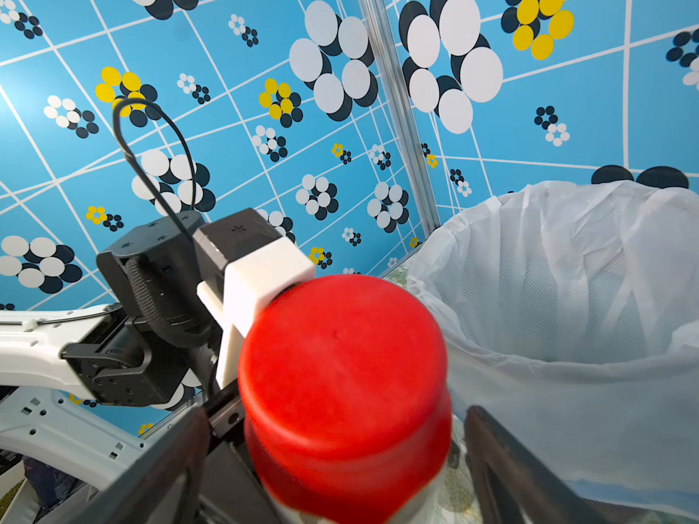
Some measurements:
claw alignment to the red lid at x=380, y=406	0.013 m to the right, then 0.022 m up
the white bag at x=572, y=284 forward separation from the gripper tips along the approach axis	0.236 m
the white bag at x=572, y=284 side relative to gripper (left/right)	right
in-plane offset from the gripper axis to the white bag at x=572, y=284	0.287 m to the right, then 0.096 m down
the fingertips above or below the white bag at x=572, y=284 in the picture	below
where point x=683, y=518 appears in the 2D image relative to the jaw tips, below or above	below
